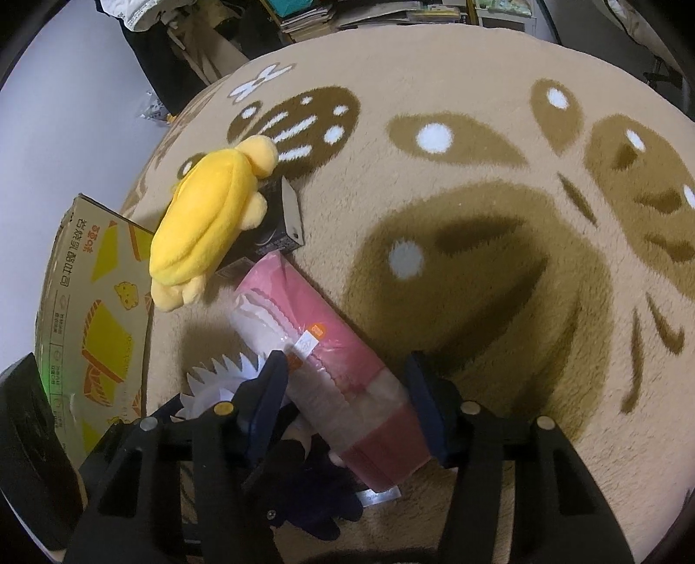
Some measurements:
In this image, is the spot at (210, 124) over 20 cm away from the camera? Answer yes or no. yes
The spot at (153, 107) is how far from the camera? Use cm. roughly 70.5 cm
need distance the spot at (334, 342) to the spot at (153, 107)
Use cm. roughly 127.2 cm
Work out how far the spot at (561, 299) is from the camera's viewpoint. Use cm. roughly 10.1 cm
